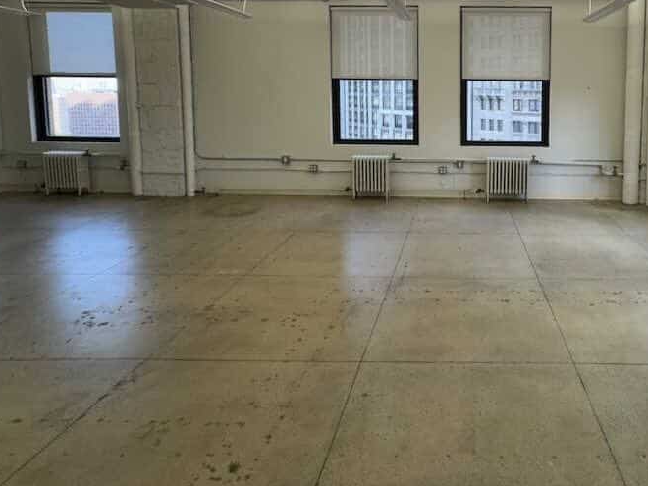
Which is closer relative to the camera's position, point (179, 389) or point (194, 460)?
point (194, 460)

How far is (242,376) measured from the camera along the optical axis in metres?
3.62

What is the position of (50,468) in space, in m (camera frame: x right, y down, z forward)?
(-1.09, 0.91, 2.81)

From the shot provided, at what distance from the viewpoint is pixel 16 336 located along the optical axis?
14.3 ft

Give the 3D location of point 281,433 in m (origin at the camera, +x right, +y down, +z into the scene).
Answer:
(-0.18, 0.84, 2.99)

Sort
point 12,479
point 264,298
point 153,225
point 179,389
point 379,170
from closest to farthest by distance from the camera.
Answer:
point 12,479 < point 179,389 < point 264,298 < point 153,225 < point 379,170

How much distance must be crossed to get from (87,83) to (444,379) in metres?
8.43

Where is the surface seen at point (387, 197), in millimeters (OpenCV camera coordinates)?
(924, -658, 9315)

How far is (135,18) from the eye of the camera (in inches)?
363

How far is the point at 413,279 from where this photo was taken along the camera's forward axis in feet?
17.5

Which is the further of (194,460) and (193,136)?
(193,136)

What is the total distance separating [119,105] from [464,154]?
204 inches

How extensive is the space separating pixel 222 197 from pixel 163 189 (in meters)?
0.91

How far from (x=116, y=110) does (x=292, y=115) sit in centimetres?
273

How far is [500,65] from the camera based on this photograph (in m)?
8.82

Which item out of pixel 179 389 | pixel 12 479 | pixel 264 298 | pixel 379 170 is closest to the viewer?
pixel 12 479

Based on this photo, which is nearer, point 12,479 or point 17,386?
point 12,479

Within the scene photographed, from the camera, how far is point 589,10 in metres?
8.42

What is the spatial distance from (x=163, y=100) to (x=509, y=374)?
287 inches

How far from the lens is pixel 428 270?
5592 millimetres

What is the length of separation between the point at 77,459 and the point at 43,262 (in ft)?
12.2

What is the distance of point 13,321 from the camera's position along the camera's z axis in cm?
462

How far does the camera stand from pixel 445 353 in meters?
3.80
